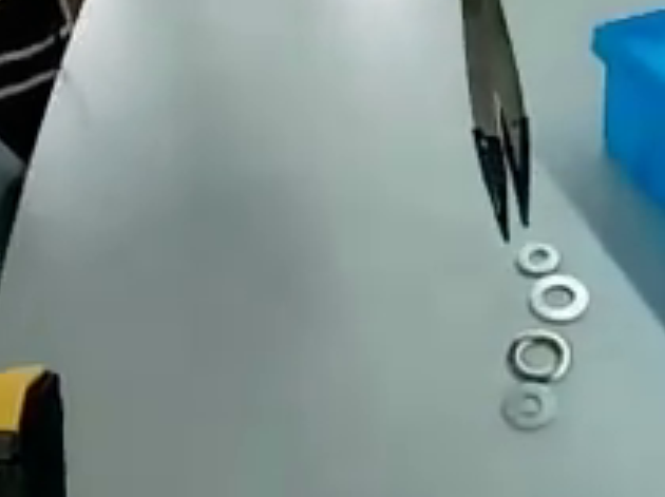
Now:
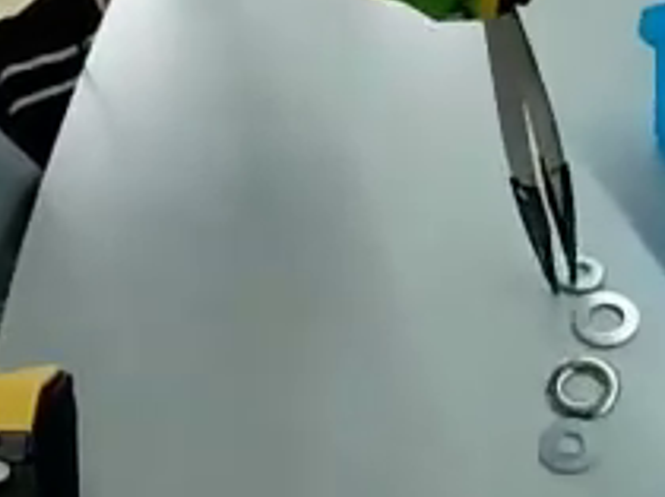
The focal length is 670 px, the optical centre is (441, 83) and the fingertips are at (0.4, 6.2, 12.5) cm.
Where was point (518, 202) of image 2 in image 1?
[479, 153]
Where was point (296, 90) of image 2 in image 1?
[261, 90]
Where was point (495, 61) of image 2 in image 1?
[469, 26]
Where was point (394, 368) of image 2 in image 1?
[365, 342]
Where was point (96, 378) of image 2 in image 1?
[83, 373]
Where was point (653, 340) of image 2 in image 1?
[602, 317]
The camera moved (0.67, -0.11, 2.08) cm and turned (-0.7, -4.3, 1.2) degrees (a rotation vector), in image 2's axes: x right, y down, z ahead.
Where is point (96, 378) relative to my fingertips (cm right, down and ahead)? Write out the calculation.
Same point in image 1: (83, 373)
Lens distortion: large, but it has little effect on this depth
Without the rotation = (83, 373) rotated by (0.7, 4.3, -1.2) degrees = (153, 360)
Parallax in x = 153 - 96 = 57 px
Pixels from centre = 153 - 441 = -288 px
Depth = (focal length × move right - pixels from centre × move ahead) / parallax = (670 × 0.67 - (-288) × 2.08) / 57 = (448.9 - (-599.04)) / 57 = 1047.94 / 57 = 18.4 cm
Right of the camera ≈ -11.3 cm
Down from the camera ≈ 9.7 cm
Offset = (right, down, depth) - fingertips = (-11.3, 9.7, 18.4) - (0.4, 6.2, 12.5) = (-11.7, 3.5, 5.9) cm
If I closed now, would that point be between the fingertips? no
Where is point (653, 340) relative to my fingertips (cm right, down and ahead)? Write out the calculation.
Same point in image 1: (602, 317)
Lens distortion: too large to triangulate
Depth ≈ 17.1 cm
Right of the camera ≈ 5.9 cm
Down from the camera ≈ 7.2 cm
Offset = (right, down, depth) - fingertips = (5.9, 7.2, 17.1) - (0.4, 6.2, 12.5) = (5.5, 1.0, 4.6) cm
If I closed now, would that point be between the fingertips? no
